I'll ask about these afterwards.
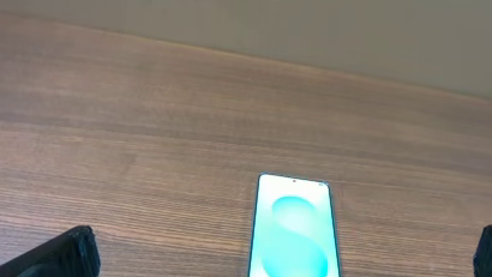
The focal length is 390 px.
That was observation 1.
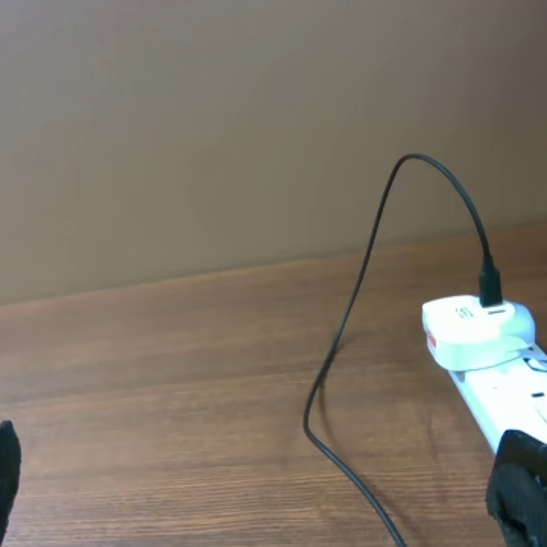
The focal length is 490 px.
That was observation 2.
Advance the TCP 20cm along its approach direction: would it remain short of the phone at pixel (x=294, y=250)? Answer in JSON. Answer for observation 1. {"estimate": false}
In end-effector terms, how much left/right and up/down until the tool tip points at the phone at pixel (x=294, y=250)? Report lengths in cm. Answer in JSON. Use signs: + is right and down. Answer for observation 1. {"right_cm": 0.4, "down_cm": 15.9}
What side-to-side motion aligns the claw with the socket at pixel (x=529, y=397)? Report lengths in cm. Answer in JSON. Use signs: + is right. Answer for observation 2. {"right_cm": 17.0}
